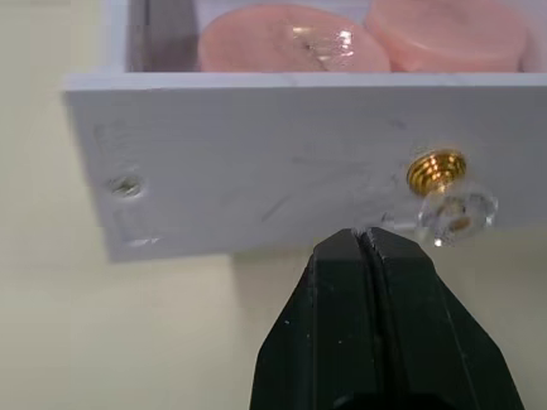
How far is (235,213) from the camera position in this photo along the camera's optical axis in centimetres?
11.3

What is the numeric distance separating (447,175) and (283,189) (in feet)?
0.12

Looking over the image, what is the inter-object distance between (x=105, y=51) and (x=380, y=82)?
54 millimetres

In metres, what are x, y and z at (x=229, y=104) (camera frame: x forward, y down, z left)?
(0.094, -0.019, 0.008)

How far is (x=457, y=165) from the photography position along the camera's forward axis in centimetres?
10.9

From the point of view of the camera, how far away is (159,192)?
109 mm

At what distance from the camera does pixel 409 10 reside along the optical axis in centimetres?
15.4

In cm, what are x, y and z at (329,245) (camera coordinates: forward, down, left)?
(8.2, 0.7, -0.9)

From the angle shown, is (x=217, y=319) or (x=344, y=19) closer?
(x=344, y=19)

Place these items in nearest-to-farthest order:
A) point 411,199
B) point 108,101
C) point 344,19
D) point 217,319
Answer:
point 108,101 < point 411,199 < point 344,19 < point 217,319

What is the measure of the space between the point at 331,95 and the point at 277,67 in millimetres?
37

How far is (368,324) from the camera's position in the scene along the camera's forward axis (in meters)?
0.06

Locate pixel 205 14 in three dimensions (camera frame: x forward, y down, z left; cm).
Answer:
(18.5, -7.0, 2.5)

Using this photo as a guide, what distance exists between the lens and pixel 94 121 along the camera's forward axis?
96 millimetres

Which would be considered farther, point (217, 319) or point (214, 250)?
point (217, 319)

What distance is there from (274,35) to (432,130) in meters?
0.06

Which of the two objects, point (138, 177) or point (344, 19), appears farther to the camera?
point (344, 19)

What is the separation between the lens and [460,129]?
0.10m

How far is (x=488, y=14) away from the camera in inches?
6.51

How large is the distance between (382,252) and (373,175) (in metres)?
0.04

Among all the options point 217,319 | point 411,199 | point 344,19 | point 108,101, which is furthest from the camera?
point 217,319

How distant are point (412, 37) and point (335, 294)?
0.11 meters

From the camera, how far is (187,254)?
12.5 centimetres
